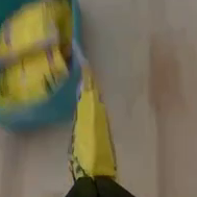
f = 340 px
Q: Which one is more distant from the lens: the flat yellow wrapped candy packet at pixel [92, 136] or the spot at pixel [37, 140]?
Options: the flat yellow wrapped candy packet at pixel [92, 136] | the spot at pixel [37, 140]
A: the spot at pixel [37, 140]
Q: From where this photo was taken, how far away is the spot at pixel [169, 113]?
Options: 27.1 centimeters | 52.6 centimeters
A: 27.1 centimeters
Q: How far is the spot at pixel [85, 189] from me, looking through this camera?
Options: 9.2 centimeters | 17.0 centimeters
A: 9.2 centimeters
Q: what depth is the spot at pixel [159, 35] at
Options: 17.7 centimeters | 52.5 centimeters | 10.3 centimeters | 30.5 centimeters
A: 30.5 centimeters
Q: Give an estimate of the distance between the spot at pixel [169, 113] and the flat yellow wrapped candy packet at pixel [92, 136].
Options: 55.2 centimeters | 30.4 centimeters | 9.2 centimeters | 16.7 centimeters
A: 16.7 centimeters
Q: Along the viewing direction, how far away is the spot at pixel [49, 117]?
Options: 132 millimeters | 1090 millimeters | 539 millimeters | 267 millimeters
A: 267 millimeters
